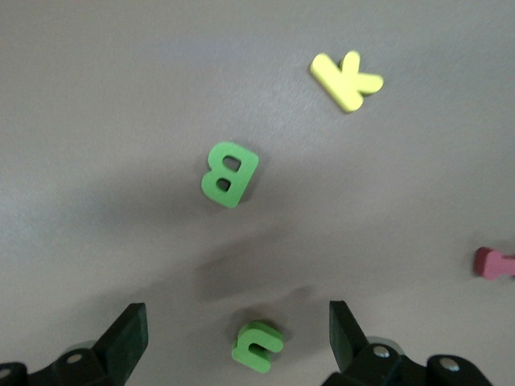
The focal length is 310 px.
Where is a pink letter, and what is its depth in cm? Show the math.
Position in the image: (492, 262)
Opposite edges: (493, 249), (493, 279)
Apparent size = 279 - 249 = 30 px
Physical size ≈ 1.7 cm
Distance = focal length · physical size / apparent size = 310 · 1.7 / 30 = 17.6 cm
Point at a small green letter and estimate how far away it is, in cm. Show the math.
Position in the image: (257, 346)
Opposite edges: (247, 366), (268, 325)
Apparent size = √((268 - 247)² + (366 - 325)²) = 46 px
Physical size ≈ 2.5 cm
Distance = focal length · physical size / apparent size = 310 · 2.5 / 46 = 16.8 cm
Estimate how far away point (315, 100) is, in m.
0.162
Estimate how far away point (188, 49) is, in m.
0.157
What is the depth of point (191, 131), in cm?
16.2
